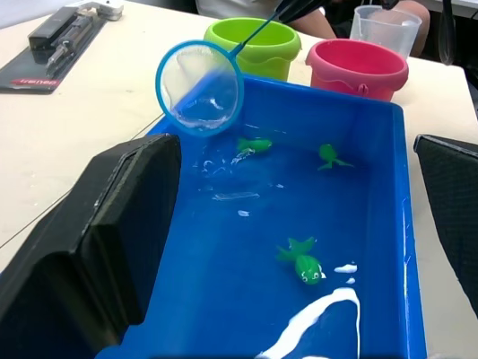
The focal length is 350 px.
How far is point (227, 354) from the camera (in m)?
0.205
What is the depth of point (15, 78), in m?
0.463
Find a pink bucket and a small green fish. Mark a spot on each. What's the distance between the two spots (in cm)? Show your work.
Pink bucket: at (370, 80), depth ≈ 35.0 cm
Small green fish: at (257, 145), depth ≈ 36.1 cm
Gap across the image ≈ 13.0 cm
Depth gap = 36.1 - 35.0 = 1.1 cm
Total distance = sqrt(gap across the image^2 + depth gap^2) = sqrt(13.0^2 + 1.1^2) = 13.0 cm
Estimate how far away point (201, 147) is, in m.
0.339
